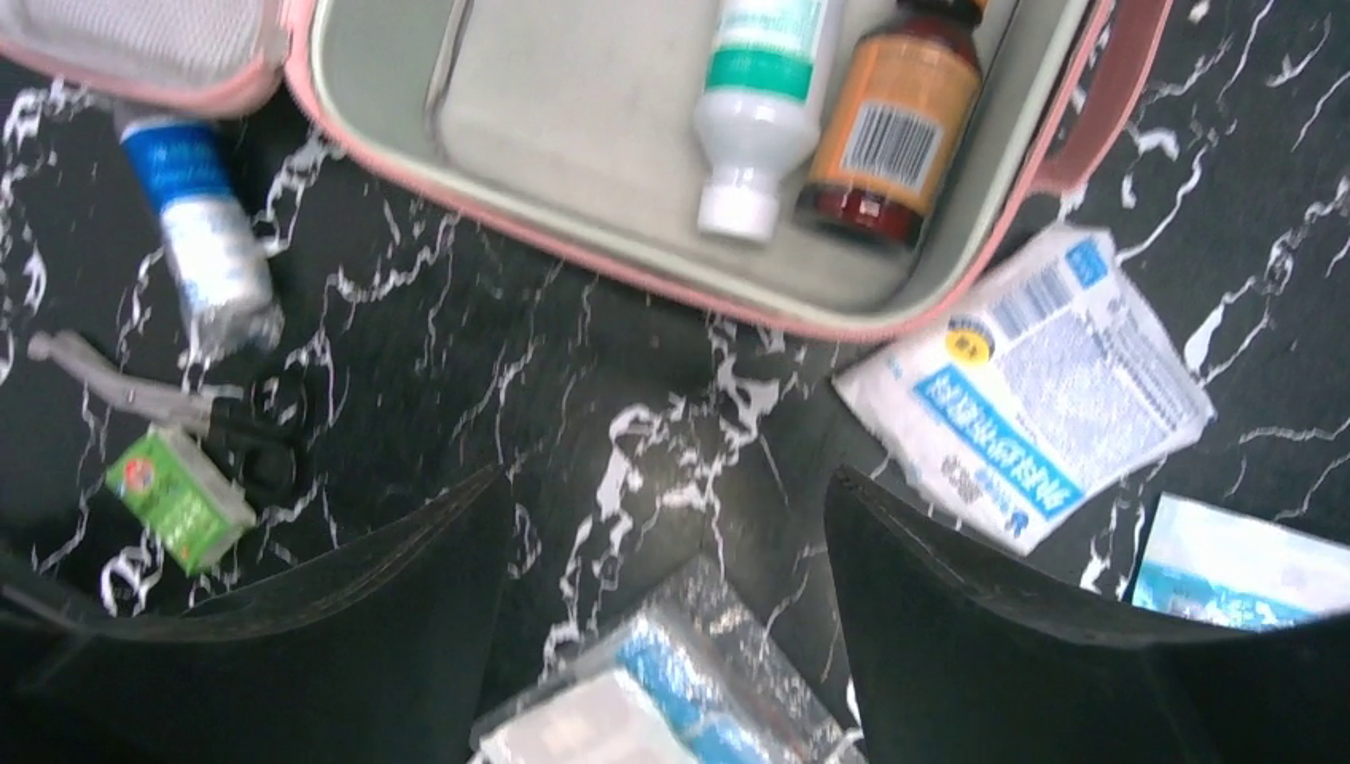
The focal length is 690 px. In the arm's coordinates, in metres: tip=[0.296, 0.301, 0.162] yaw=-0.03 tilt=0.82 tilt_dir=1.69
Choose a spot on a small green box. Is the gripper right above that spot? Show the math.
Small green box: pixel (166, 481)
Going straight down, the gripper lands at: (707, 407)
Offset right in the picture ≈ -0.241 m
Offset up in the picture ≈ -0.033 m
Picture right, in the arm's axes = (cos(yaw), sin(yaw)) = (cos(-0.03), sin(-0.03)) = (1.000, -0.030)
Picture up, in the arm's axes = (-sin(yaw), cos(yaw)) = (0.030, 1.000)
Move = offset right * picture right + offset up * picture up = -0.241 * (1.000, -0.030) + (-0.033) * (0.030, 1.000) = (-0.242, -0.026) m
Target = tip + move = (0.296, 0.301) + (-0.242, -0.026) = (0.054, 0.275) m
Length of the move = sqrt((-0.242)^2 + (-0.026)^2) = 0.243 m
Lined up (within 0.02 m)? 0.243 >= 0.02, so no
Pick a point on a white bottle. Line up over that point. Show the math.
White bottle: pixel (761, 104)
Going straight down, the gripper lands at: (707, 407)
Offset right in the picture ≈ 0.024 m
Offset up in the picture ≈ 0.107 m
Picture right, in the arm's axes = (cos(yaw), sin(yaw)) = (cos(-0.03), sin(-0.03)) = (1.000, -0.030)
Picture up, in the arm's axes = (-sin(yaw), cos(yaw)) = (0.030, 1.000)
Move = offset right * picture right + offset up * picture up = 0.024 * (1.000, -0.030) + 0.107 * (0.030, 1.000) = (0.027, 0.106) m
Target = tip + move = (0.296, 0.301) + (0.027, 0.106) = (0.323, 0.407) m
Length of the move = sqrt(0.027^2 + 0.106^2) = 0.109 m
Already lined up (within 0.02 m)? 0.109 >= 0.02, so no
